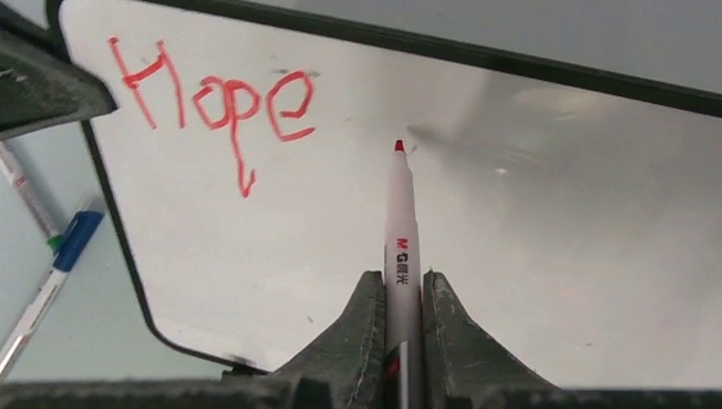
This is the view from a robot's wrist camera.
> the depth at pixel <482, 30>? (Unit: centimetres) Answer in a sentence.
The distance from the camera to pixel <482, 30> comes out to 35.1 cm.
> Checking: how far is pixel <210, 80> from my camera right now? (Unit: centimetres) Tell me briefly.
The photo places pixel <210, 80> at a depth of 20.9 cm.
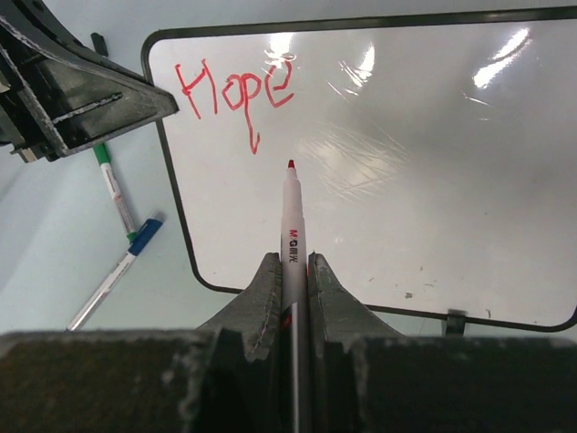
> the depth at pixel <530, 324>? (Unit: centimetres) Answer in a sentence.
The distance from the camera to pixel <530, 324> comes out to 26.0 cm.
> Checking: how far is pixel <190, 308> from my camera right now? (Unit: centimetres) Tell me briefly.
The photo places pixel <190, 308> at a depth of 37.3 cm.
